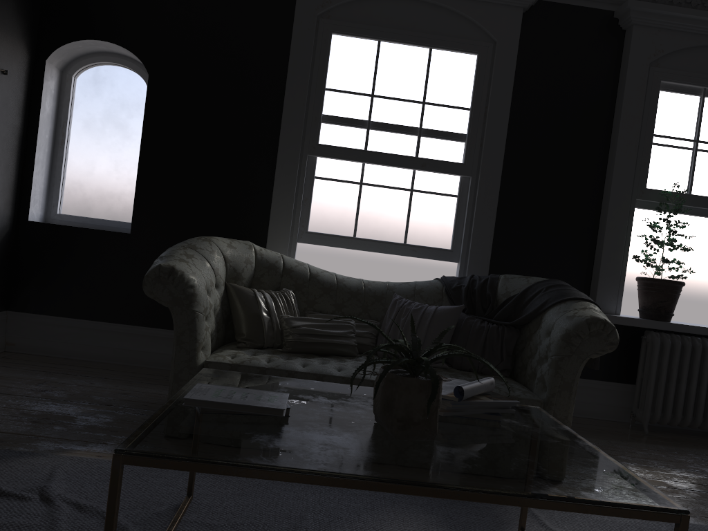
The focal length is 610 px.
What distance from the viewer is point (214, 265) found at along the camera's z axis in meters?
3.94

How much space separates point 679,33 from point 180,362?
15.5 ft

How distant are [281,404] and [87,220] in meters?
4.11

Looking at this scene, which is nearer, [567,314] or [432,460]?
[432,460]

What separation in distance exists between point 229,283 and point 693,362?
12.3 ft

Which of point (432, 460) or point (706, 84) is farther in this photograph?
point (706, 84)

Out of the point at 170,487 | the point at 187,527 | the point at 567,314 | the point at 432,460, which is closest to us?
the point at 432,460

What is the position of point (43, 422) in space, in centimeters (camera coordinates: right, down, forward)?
(-170, 79, 336)

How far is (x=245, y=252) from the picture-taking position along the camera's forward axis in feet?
14.1

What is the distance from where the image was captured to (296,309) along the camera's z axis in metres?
4.30

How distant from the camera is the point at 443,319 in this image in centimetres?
414

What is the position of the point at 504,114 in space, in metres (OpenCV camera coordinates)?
(1.24, -1.34, 5.04)

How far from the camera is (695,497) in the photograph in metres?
3.48

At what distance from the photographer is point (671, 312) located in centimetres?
502

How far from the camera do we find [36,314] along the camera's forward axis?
5.05 meters

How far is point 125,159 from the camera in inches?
211

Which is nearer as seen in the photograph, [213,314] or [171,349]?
[213,314]

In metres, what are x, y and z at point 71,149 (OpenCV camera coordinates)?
(-2.46, -1.12, 5.34)

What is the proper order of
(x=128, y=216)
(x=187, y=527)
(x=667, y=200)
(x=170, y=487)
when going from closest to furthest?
(x=187, y=527)
(x=170, y=487)
(x=667, y=200)
(x=128, y=216)

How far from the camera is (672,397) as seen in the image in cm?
493

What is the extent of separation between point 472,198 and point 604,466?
346 cm

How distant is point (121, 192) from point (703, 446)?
5.22 metres

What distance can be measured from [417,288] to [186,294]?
181 centimetres
